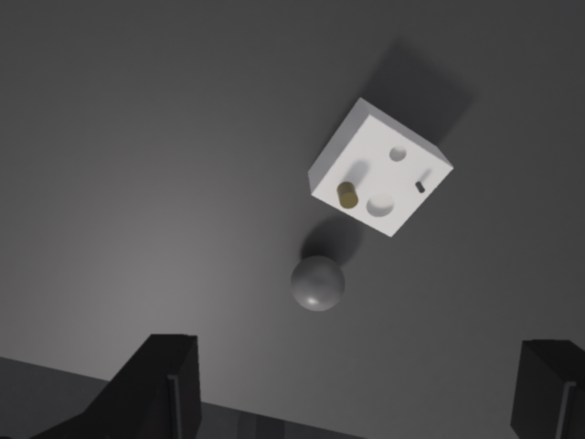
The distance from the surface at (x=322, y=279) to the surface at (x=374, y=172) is 9 centimeters.
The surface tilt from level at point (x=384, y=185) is 0°.
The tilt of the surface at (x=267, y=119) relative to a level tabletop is 0°.
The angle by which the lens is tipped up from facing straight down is 33°.
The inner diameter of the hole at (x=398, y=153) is 1 centimeter.
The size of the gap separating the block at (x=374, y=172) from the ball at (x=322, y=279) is 5 centimeters.
